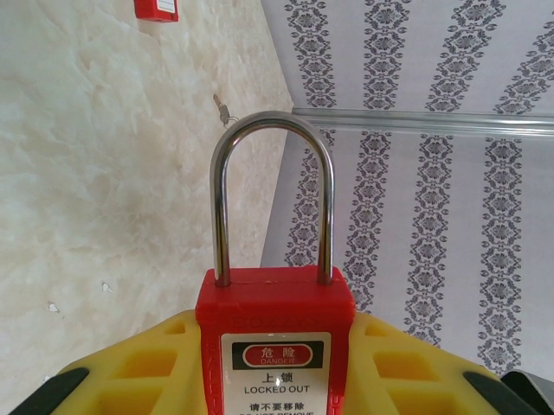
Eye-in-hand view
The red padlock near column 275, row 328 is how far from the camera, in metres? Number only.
0.083
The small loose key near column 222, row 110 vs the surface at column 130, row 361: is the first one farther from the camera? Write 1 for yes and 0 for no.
1
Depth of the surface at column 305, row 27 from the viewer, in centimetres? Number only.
61.2
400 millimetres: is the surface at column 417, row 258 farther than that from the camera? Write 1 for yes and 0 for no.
1
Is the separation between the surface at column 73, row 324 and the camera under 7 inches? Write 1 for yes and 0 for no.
0
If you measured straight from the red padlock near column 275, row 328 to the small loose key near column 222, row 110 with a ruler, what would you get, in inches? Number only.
17.0
